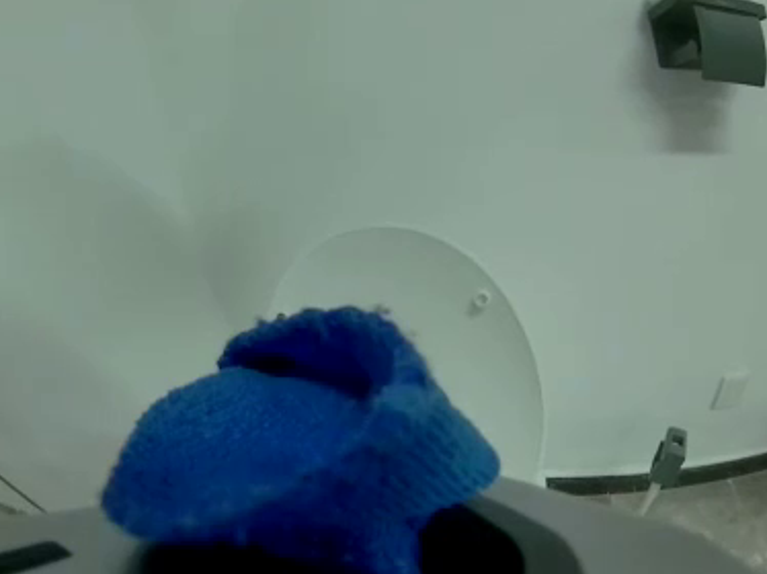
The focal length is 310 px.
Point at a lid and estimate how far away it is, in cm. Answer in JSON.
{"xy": [429, 326], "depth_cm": 33.6}
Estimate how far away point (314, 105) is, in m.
0.53
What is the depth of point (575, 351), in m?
0.54
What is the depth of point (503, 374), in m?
0.30
